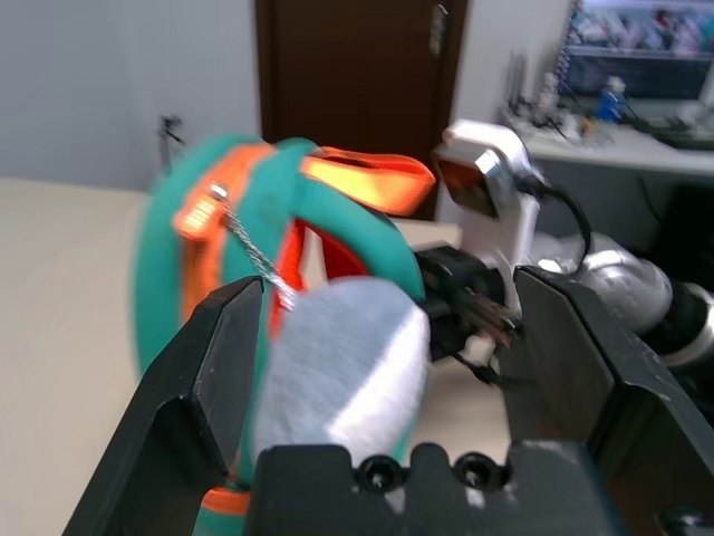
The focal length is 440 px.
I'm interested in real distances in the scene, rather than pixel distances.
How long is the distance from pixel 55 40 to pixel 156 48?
69.0 centimetres

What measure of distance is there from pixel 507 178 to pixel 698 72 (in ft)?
7.363

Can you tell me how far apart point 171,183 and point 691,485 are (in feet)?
0.720

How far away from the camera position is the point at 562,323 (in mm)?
98

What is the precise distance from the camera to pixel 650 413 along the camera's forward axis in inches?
2.89

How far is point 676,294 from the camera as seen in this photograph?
31.7 centimetres

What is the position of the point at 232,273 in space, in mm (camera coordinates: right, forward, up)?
(-58, 199, -1)

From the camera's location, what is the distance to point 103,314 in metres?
0.493

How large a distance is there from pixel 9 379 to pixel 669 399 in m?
0.501

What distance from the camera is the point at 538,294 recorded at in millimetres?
111

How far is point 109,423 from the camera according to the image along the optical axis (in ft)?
1.209

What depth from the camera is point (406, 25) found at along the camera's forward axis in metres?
2.212

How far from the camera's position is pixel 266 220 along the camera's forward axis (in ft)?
0.672

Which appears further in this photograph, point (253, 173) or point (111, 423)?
point (111, 423)

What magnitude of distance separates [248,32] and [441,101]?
113.5cm

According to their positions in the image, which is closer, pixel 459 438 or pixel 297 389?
pixel 297 389

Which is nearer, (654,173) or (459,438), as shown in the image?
(459,438)

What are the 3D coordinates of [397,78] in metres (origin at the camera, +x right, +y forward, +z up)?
(0.201, 2.368, 1.036)

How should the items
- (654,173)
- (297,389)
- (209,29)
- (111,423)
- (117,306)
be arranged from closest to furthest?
1. (297,389)
2. (111,423)
3. (117,306)
4. (654,173)
5. (209,29)

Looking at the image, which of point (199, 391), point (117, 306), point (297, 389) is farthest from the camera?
point (117, 306)

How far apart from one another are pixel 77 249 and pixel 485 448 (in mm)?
586

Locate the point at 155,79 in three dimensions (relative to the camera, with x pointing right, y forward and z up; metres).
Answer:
(-1.240, 2.631, 1.153)

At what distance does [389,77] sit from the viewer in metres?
2.372
